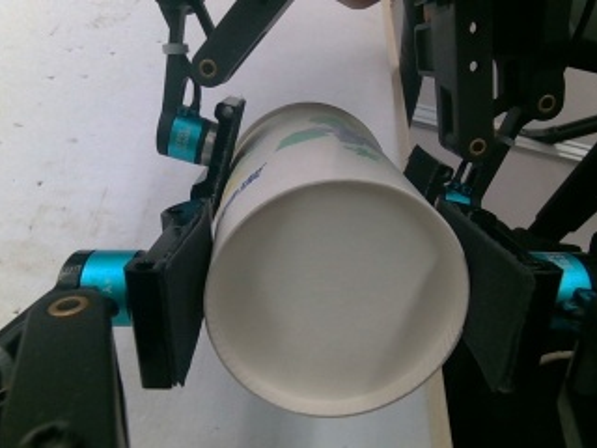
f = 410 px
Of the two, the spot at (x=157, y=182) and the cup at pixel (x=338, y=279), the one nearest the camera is the cup at pixel (x=338, y=279).
